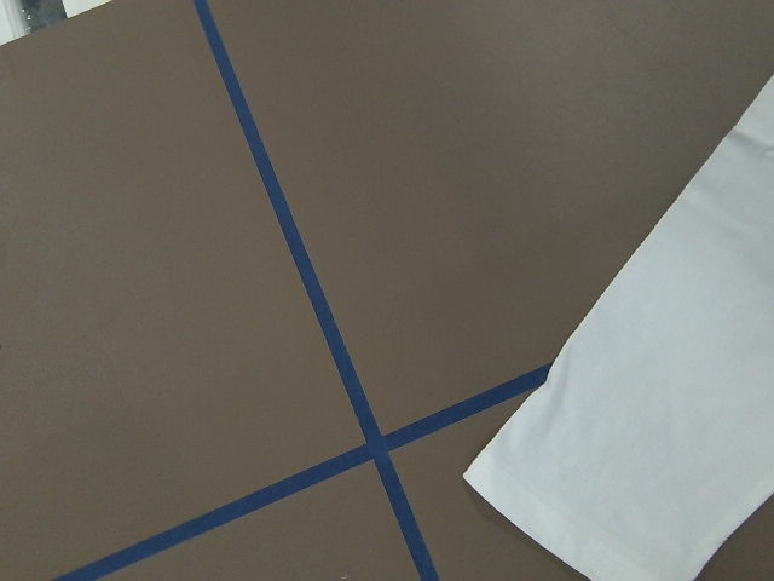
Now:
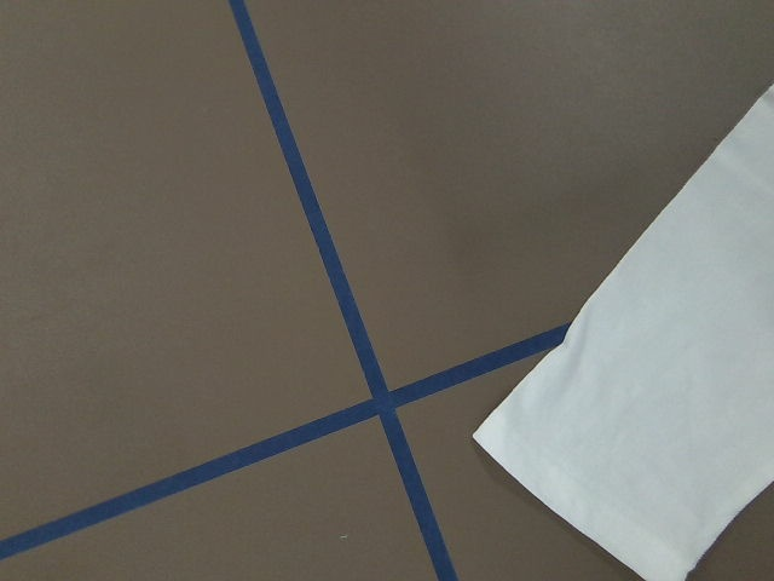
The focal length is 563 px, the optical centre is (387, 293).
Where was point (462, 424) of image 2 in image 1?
[453, 464]
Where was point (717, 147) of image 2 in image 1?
[686, 186]
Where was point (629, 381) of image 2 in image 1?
[611, 417]
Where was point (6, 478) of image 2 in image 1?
[28, 532]
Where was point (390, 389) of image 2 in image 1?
[383, 433]
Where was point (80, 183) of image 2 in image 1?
[89, 250]
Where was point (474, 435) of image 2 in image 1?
[464, 475]
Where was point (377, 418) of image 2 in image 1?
[372, 462]
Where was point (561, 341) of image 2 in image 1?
[544, 381]
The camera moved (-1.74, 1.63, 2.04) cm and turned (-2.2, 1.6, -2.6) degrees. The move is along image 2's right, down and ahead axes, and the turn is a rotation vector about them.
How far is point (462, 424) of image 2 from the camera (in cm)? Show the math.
Same point in image 1: (453, 464)
Lens distortion: small
Without the rotation = (453, 464) rotated by (2.2, -1.6, 2.6) degrees = (429, 443)
Disparity in x = 429 - 462 = -33 px
Pixels from centre = 429 - 387 = 42 px
Depth = (focal length · move right - pixels from centre · move ahead) / disparity = (563 · (-1.74) - 42 · 2.04) / (-33) = (-979.62 - 85.68) / (-33) = -1065.3 / (-33) = 32.3 cm
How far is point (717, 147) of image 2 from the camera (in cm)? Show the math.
Same point in image 1: (686, 186)
Lens distortion: small
Without the rotation = (686, 186) rotated by (2.2, -1.6, 2.6) degrees = (673, 178)
Disparity in x = 673 - 717 = -44 px
Pixels from centre = 673 - 387 = 286 px
Depth = (focal length · move right - pixels from centre · move ahead) / disparity = (563 · (-1.74) - 286 · 2.04) / (-44) = (-979.62 - 583.44) / (-44) = -1563.06 / (-44) = 35.5 cm
